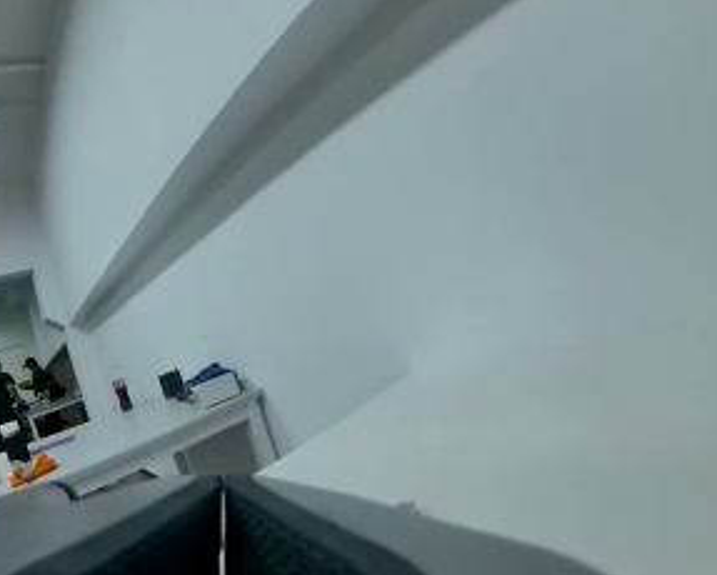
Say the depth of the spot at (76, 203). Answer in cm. 168.0cm
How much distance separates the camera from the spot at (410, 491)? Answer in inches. 15.8in
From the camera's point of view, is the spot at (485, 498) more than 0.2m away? Yes
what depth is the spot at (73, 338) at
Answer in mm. 2697mm
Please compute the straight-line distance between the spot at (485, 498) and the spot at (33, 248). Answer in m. 3.856m
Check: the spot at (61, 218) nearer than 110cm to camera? No
